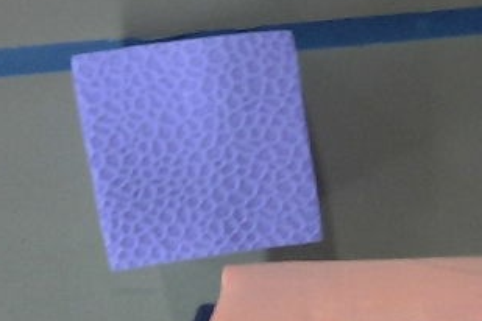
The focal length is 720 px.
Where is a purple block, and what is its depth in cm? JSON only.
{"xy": [194, 128], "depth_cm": 20.3}
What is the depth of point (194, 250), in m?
0.207
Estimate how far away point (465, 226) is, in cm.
24.2
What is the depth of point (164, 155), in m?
0.203
